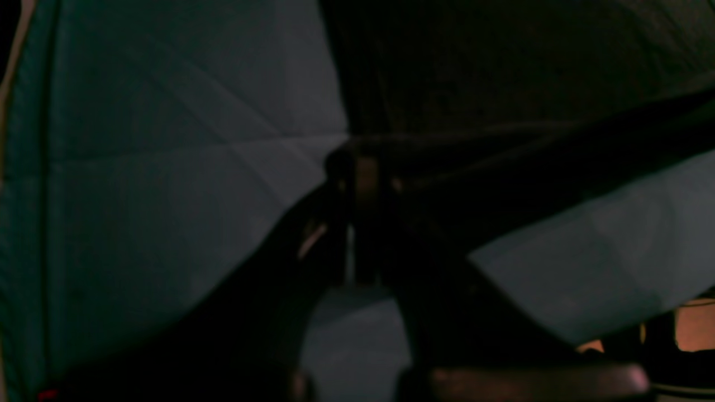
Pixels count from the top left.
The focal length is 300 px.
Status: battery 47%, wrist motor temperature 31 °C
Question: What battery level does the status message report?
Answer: 47%

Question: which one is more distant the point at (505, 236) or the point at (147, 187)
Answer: The point at (505, 236).

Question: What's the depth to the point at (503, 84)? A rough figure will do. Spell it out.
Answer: Twenty-six centimetres.

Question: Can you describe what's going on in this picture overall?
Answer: This is a dim close view of a creased, blue-green surface with dark, fabric-like material lying over part of it. A blurry black shape, probably the gripper or its shadow, fills the lower middle. Small patches of a warm tan colour show near the bottom right corner.

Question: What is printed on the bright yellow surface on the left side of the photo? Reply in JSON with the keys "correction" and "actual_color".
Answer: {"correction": "The surface on the left isn't bright yellow, and no print can be made out on it.", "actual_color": "dull blue-green"}

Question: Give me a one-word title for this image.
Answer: Shadows

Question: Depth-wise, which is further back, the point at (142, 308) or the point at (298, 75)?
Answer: The point at (298, 75).

